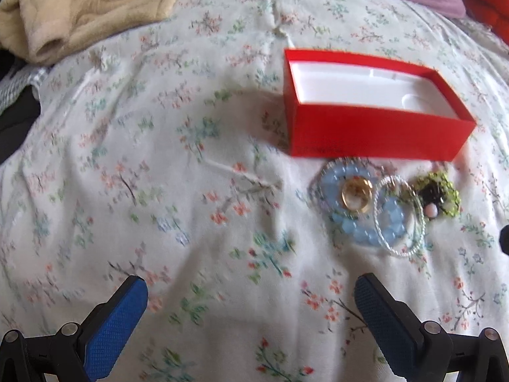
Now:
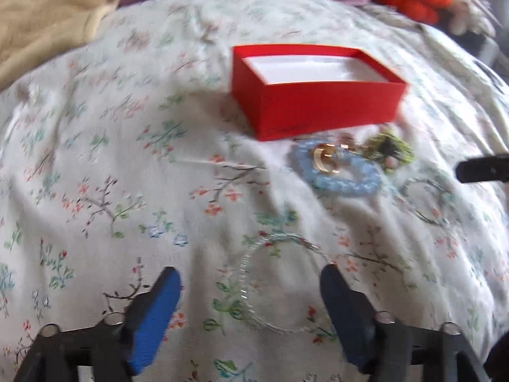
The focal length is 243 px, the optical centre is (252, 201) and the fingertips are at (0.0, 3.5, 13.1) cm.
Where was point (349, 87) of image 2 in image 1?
[404, 117]
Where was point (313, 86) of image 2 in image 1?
[359, 109]
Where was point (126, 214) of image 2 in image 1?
[146, 201]
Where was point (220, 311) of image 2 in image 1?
[184, 310]
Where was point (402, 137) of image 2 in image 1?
[456, 183]
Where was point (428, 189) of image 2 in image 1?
[463, 253]
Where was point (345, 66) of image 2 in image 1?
[414, 87]
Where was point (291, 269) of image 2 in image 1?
[262, 298]
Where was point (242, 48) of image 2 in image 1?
[298, 51]
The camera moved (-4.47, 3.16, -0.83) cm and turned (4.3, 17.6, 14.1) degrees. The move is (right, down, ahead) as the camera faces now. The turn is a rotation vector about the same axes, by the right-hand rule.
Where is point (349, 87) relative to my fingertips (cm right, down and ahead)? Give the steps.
In image 1: (404, 117)
Lens distortion: large, but it has little effect on this depth
Without the rotation = (404, 117) rotated by (-4.3, -17.6, -14.1) degrees = (294, 124)
Shift in x = 294 − 349 = -55 px
Pixels from centre = 294 − 252 = 42 px
Depth = (focal length × move right − pixels from centre × move ahead) ÷ shift = (243 × (-4.47) − 42 × (-0.83)) ÷ (-55) = (-1086.21 − (-34.86)) ÷ (-55) = -1051.35 ÷ (-55) = 19.1 cm
Right of the camera ≈ 8.8 cm
Down from the camera ≈ -10.4 cm
Offset = (right, down, depth) − fingertips = (8.8, -10.4, 19.1) − (0.0, 3.5, 13.1) = (8.8, -13.9, 6.0) cm
Between the fingers? no
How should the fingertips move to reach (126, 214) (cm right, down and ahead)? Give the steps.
In image 1: (146, 201)
Lens distortion: large, but it has little effect on this depth
Without the rotation = (146, 201) rotated by (-4.3, -17.6, -14.1) degrees = (46, 263)
Shift in x = 46 − 126 = -80 px
Pixels from centre = 46 − 252 = -206 px
Depth = (focal length × move right − pixels from centre × move ahead) ÷ shift = (243 × (-4.47) − (-206) × (-0.83)) ÷ (-80) = (-1086.21 − 170.98) ÷ (-80) = -1257.19 ÷ (-80) = 15.7 cm
Right of the camera ≈ -9.0 cm
Down from the camera ≈ 0.9 cm
Offset = (right, down, depth) − fingertips = (-9.0, 0.9, 15.7) − (0.0, 3.5, 13.1) = (-9.0, -2.6, 2.6) cm
Between the fingers? no
